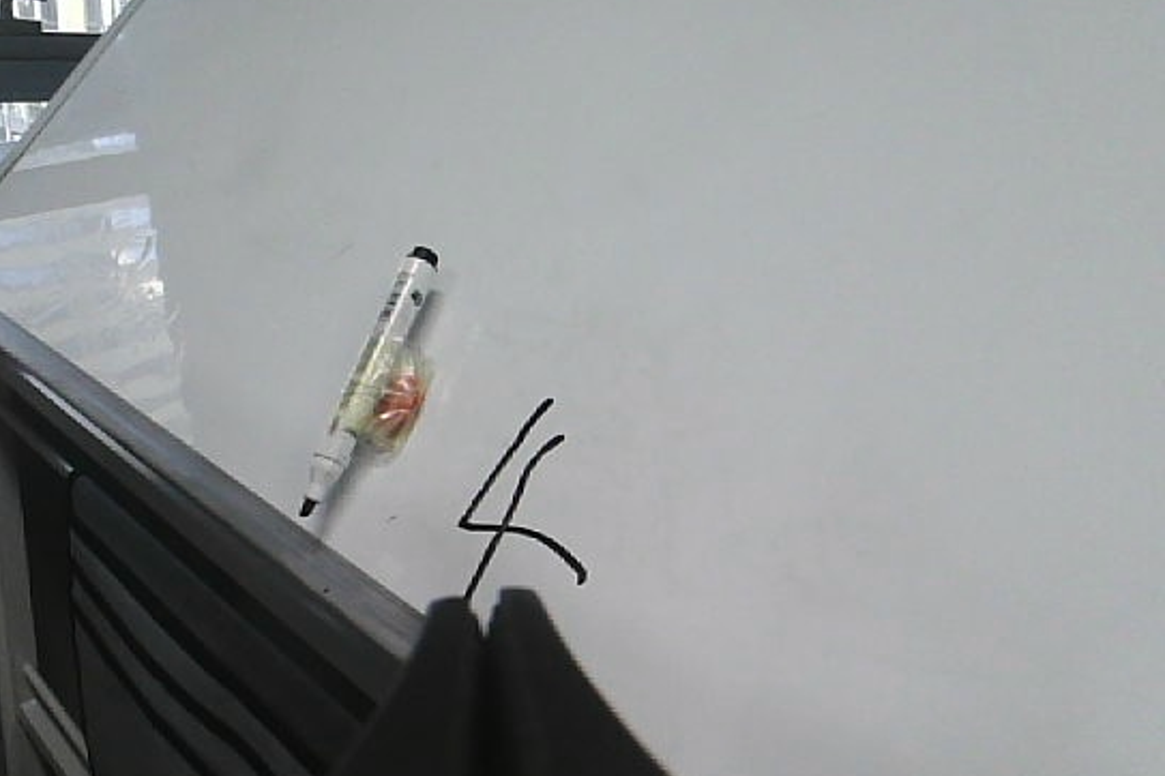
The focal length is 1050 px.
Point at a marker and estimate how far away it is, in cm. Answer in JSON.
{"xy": [415, 279], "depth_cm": 46.6}
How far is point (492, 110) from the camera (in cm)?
52.8
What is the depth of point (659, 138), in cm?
45.1
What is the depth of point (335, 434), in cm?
44.3
